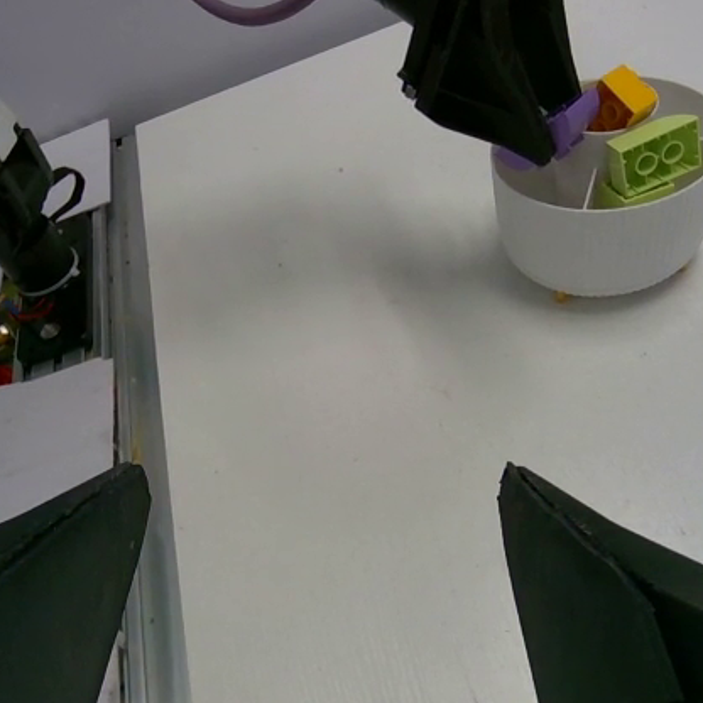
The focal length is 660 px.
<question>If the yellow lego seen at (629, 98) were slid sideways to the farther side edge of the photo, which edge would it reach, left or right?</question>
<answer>Left.</answer>
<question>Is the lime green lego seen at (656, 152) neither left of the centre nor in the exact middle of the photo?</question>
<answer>Yes.</answer>
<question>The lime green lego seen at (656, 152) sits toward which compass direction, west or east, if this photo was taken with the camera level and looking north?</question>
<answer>East.</answer>
